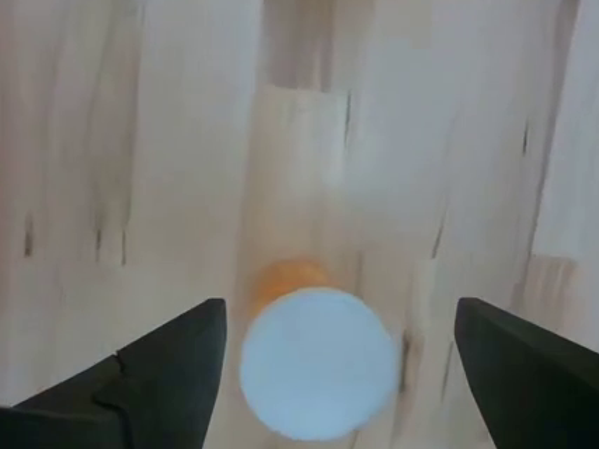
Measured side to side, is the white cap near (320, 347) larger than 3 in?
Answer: no
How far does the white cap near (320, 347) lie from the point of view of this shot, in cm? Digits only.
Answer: 12.8
